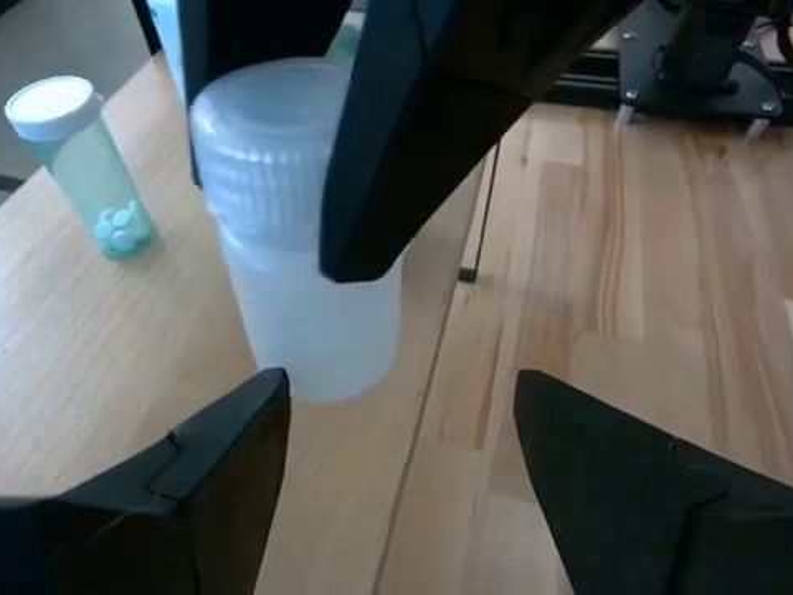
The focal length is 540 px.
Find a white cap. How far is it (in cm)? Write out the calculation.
Location: (55, 106)
Edge pixels: (14, 128), (94, 88)
Size in pixels = sqrt((94 - 14)**2 + (128 - 88)**2) = 89 px
Physical size ~ 2.6 cm
Distance = focal length * physical size / size in pixels = 540 * 2.6 / 89 = 15.8 cm
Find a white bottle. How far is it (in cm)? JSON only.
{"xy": [265, 114], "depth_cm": 8.7}
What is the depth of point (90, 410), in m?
0.163
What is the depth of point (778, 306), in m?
0.347
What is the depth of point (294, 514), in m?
0.141
